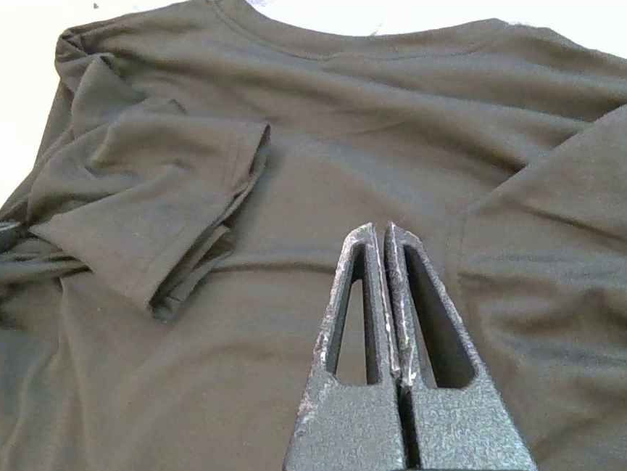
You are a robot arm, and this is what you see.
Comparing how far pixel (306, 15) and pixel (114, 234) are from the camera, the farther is pixel (306, 15).
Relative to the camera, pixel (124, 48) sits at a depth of 35.0 cm.
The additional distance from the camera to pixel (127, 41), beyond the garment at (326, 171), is 8.8 cm.
